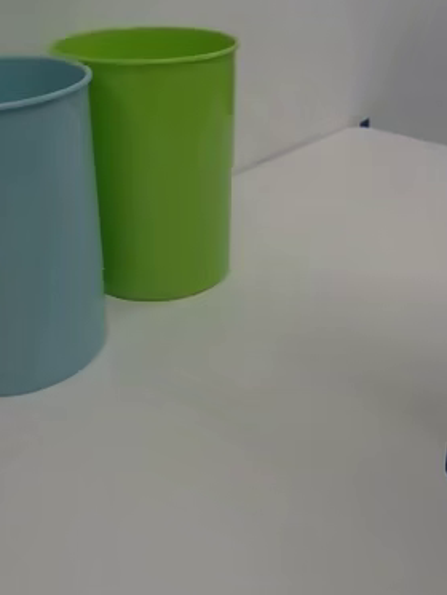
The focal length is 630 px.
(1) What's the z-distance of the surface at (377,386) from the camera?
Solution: Roughly 49.0 centimeters from the viewpoint.
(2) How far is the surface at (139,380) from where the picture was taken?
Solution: Somewhere near 49.9 centimeters.
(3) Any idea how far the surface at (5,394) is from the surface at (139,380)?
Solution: About 10.3 centimeters, straight-line.
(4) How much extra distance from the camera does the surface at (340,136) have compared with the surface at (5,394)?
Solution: 51.0 centimeters.
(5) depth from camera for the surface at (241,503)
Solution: The surface at (241,503) sits about 39.8 centimeters away.
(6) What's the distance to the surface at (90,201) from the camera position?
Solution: The camera is 46.5 centimeters from the surface at (90,201).
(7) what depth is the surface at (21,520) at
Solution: I'd estimate 38.8 centimeters.
